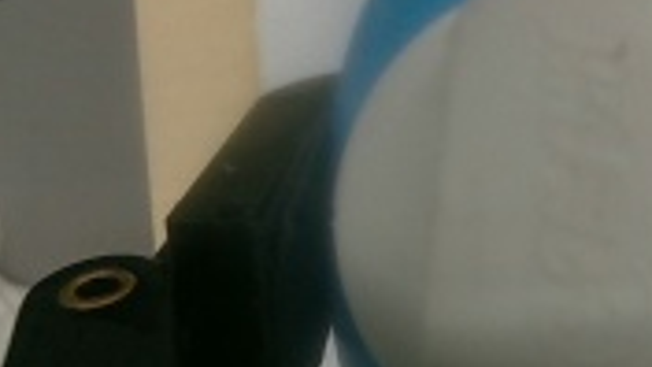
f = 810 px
point x=546, y=75 distance to camera (cm):
7
deeper object, point x=238, y=113 vs point x=35, y=261:
point x=35, y=261
point x=576, y=328 depth (from camera) (cm):
6
